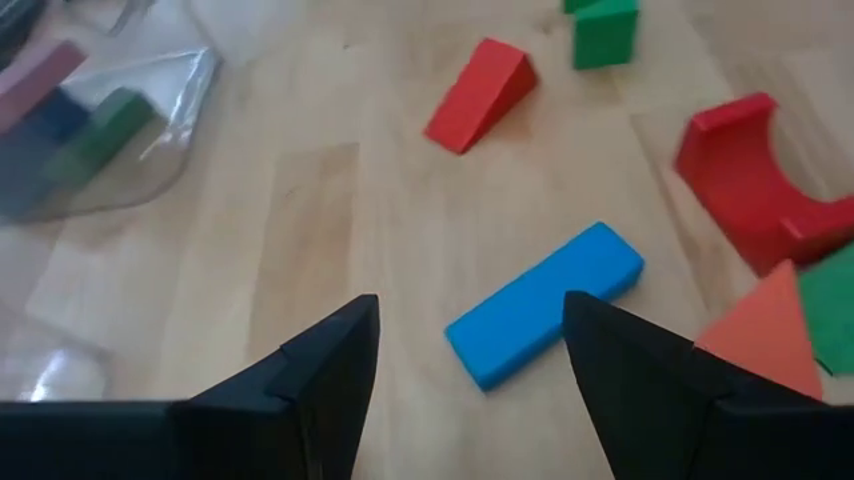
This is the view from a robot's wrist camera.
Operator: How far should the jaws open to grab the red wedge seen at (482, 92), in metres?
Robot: Roughly 0.031 metres
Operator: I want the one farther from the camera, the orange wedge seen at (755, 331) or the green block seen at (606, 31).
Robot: The green block
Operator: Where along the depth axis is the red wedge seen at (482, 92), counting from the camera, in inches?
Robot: Roughly 8.6 inches
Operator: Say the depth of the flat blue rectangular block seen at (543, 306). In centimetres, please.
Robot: Roughly 15.7 centimetres
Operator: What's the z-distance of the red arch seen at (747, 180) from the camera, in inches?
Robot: Roughly 6.5 inches
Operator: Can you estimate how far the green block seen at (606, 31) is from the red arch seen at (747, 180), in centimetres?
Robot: Roughly 10.0 centimetres
